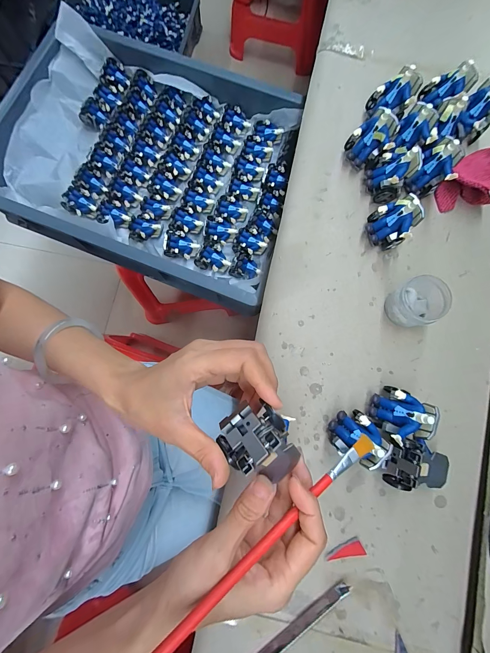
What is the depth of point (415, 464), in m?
0.27
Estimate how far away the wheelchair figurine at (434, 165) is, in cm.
35.2
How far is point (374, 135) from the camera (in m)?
0.34
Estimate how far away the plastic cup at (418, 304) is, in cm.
33.1
